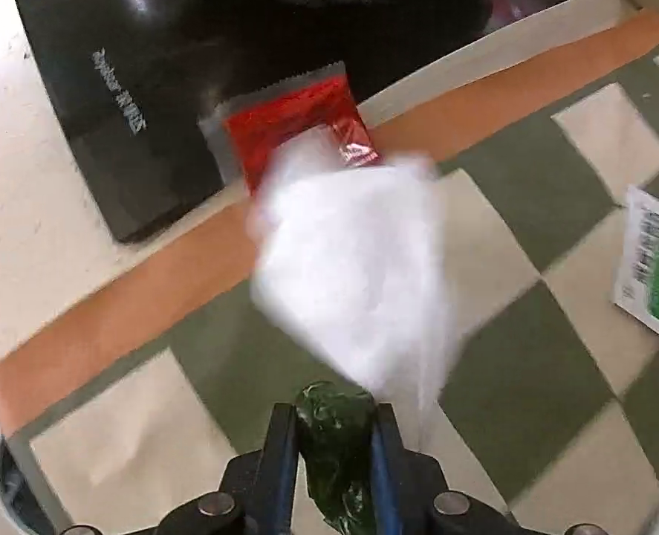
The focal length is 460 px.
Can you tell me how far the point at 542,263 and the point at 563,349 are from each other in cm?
4.4

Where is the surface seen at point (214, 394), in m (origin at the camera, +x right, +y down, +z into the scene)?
(-0.046, 0.050, 0.171)

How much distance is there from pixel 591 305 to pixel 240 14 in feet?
0.838

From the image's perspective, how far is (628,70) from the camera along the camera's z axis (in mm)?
268

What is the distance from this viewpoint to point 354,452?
0.351ft

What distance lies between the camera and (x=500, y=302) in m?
0.199

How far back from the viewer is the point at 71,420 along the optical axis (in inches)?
6.32

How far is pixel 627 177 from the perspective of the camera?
9.17 inches

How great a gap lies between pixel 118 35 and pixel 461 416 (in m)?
0.284

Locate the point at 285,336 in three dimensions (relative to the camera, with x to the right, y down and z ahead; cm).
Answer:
(-1.8, 2.8, 18.0)

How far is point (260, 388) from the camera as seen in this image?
17.3 centimetres

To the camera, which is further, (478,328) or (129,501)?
(478,328)

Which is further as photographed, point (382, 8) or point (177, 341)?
point (382, 8)

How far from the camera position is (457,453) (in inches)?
6.88

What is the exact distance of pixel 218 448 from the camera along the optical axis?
0.535 feet

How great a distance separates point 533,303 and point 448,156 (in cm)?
8.4

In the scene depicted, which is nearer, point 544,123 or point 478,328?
point 478,328

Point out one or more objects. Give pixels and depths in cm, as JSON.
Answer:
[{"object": "white tissue", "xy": [356, 267], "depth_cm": 14.5}, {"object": "red sachet", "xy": [300, 122], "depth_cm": 20.0}, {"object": "checkered counter mat", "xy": [148, 430], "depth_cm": 16.1}, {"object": "black gas stove", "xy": [148, 38], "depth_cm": 23.2}, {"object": "crumpled dark green wrapper", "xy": [338, 461], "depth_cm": 10.7}]
